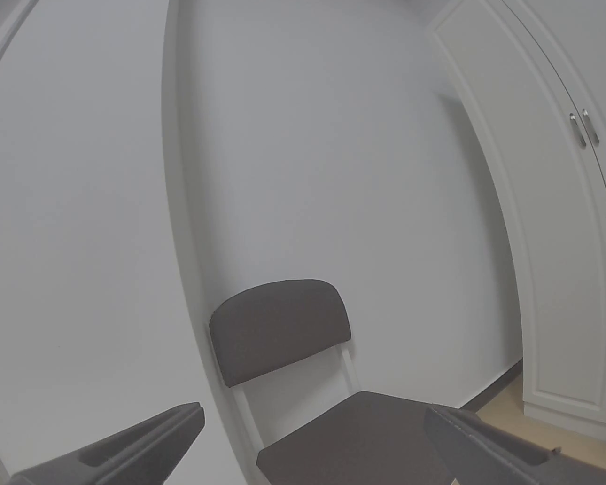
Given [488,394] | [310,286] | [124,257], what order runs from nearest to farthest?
[124,257]
[310,286]
[488,394]

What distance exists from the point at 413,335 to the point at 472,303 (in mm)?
375

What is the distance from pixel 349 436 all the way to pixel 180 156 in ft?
2.799

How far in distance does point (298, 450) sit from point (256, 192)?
0.692 meters

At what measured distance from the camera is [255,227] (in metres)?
0.713

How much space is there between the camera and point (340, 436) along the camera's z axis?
16.32 inches

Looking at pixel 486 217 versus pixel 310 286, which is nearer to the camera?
pixel 310 286

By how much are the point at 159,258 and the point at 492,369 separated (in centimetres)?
140.0

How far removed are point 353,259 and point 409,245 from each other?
249 mm

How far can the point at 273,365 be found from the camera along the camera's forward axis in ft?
1.687

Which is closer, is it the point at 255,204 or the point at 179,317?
the point at 179,317

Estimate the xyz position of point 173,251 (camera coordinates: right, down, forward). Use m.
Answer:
(-0.216, 0.009, 0.382)

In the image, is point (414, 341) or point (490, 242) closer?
point (414, 341)

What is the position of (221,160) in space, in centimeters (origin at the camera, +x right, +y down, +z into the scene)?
(-24.9, -25.8, 72.9)

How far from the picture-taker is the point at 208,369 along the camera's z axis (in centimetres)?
38.3

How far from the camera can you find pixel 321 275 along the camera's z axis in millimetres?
735

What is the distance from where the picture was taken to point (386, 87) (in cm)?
101.6

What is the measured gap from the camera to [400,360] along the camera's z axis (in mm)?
752

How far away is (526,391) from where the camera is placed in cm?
63.9

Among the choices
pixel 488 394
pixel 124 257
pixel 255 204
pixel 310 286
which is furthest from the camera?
pixel 488 394

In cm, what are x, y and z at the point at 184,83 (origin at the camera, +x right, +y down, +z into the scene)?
(-41.2, -57.6, 75.5)

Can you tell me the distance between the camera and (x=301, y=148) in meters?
0.814

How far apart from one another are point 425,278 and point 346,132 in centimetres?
62.2
